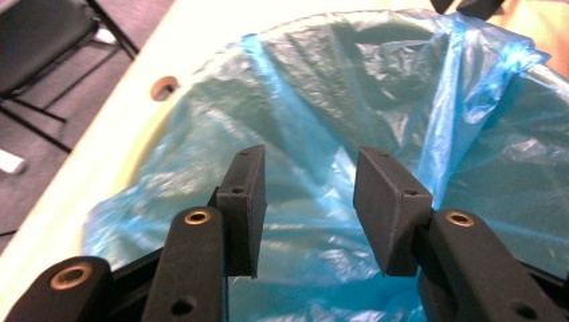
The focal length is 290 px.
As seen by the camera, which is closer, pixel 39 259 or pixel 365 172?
pixel 365 172

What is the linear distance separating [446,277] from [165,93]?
0.448 m

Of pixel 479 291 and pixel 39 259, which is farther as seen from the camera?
pixel 39 259

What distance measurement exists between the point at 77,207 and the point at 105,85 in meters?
1.227

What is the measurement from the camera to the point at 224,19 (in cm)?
48.0

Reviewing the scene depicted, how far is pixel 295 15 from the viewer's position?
452mm

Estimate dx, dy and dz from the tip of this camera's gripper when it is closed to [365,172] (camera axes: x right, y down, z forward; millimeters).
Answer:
(17, -3, -13)

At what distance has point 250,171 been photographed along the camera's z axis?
8.8 centimetres

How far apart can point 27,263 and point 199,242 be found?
0.433 metres

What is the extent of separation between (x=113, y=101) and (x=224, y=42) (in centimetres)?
19.6

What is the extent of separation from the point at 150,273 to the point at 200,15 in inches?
20.51

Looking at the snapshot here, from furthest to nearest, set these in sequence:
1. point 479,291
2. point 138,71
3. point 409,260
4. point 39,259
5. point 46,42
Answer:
point 46,42
point 138,71
point 39,259
point 409,260
point 479,291

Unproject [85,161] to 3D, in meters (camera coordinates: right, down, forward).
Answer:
(-0.280, 0.001, 0.408)

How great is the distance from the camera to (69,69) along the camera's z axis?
56.67 inches

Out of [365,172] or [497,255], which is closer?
[497,255]

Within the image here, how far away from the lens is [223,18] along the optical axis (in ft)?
1.579

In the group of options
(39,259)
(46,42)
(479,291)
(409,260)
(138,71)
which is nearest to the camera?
(479,291)

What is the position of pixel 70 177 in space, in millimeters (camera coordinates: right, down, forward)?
(-296, 24, 402)

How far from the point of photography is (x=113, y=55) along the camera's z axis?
1344 mm

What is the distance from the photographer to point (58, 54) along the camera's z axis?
2.794ft

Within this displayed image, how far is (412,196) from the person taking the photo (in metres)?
0.074

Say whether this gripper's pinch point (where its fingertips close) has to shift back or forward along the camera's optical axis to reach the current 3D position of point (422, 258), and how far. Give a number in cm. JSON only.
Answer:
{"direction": "back", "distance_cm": 4.0}

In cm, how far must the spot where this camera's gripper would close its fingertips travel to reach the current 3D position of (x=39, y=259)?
41.2

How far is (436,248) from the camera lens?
2.60 inches

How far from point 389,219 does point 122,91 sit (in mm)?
485

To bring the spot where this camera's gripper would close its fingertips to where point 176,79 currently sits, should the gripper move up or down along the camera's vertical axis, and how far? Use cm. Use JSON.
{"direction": "up", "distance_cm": 13.0}

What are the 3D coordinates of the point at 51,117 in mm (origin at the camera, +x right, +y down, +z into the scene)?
(-981, -183, 1221)
